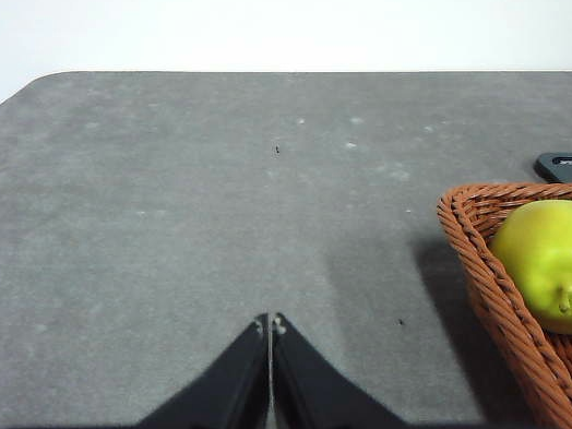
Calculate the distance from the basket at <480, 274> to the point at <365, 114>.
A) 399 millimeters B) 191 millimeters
A
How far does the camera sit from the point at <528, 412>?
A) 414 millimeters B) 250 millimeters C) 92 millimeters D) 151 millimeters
B
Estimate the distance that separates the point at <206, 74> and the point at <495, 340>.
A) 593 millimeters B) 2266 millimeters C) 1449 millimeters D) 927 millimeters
A
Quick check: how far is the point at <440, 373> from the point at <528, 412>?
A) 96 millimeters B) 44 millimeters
B
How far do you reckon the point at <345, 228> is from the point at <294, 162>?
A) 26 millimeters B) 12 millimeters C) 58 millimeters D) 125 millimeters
D
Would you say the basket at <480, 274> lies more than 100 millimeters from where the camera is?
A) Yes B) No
A
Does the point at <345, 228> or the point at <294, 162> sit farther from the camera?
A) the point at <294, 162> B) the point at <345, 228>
A
